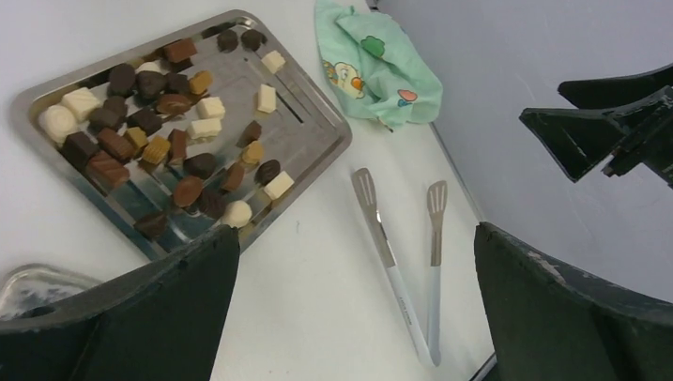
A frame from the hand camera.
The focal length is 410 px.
distance camera to the spot at pixel (112,244):
40 centimetres
closest between the spot at pixel (353,281) and the spot at pixel (83,77):
the spot at pixel (83,77)
depth to the spot at pixel (66,252):
38 centimetres
measured depth of the spot at pixel (578,324):
8 centimetres
camera range to the spot at pixel (468,235):
71 centimetres
distance from the spot at pixel (353,281) to the spot at pixel (468,235):
28 centimetres
